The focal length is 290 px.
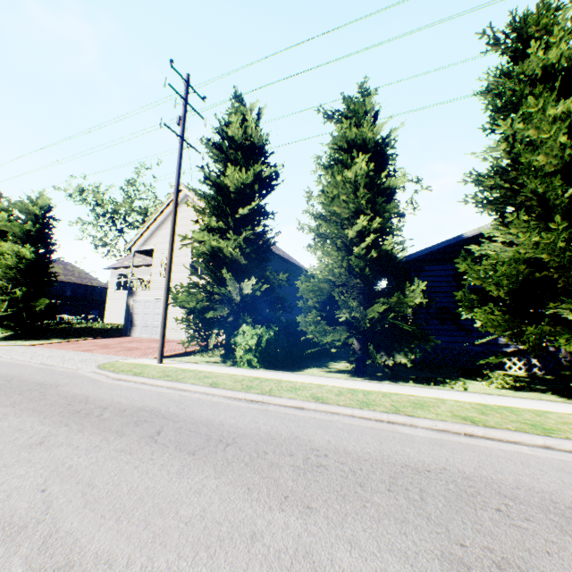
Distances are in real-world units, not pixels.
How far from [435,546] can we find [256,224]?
12.0m

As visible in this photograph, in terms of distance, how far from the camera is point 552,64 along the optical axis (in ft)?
25.8

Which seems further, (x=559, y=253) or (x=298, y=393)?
(x=559, y=253)

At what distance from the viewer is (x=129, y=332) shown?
70.9 ft

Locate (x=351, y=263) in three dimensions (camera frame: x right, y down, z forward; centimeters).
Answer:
(209, -73, 912)

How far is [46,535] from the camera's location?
2.01 metres

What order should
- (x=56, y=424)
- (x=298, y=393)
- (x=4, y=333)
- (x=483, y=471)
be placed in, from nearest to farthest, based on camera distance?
(x=483, y=471)
(x=56, y=424)
(x=298, y=393)
(x=4, y=333)

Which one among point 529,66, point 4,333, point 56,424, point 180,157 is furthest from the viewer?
point 4,333

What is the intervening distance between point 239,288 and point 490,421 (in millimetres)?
8431

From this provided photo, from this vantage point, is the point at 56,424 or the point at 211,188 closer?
the point at 56,424

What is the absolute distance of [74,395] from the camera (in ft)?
19.3

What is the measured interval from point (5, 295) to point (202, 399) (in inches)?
849

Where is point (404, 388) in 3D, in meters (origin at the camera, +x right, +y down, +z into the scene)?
(3.05, 2.64, 7.37)

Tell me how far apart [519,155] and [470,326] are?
256 inches

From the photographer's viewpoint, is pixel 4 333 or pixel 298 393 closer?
pixel 298 393

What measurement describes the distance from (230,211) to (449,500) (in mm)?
12219

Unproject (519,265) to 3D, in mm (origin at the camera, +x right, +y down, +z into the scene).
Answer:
(5992, -516, 7332)

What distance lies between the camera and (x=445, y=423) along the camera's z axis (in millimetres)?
4562

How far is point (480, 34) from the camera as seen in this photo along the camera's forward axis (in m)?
8.97

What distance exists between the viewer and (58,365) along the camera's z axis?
9.59 m

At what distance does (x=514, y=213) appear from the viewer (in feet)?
25.1

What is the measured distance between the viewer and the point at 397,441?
4043 millimetres

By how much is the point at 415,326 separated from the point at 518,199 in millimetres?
4534
